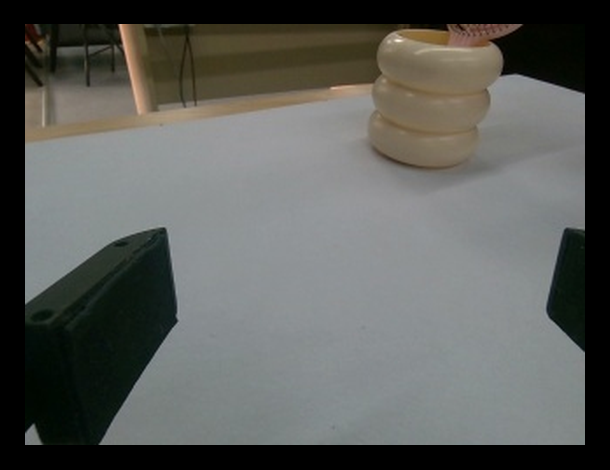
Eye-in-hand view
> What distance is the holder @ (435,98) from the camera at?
About 30.0 cm.
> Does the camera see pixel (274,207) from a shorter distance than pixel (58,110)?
Yes.
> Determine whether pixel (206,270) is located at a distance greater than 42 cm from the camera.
No.
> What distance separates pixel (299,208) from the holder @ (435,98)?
About 14.3 cm.
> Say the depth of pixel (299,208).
About 27.9 cm.
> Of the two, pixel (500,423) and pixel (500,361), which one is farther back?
Pixel (500,361).
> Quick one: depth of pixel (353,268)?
About 22.7 cm.
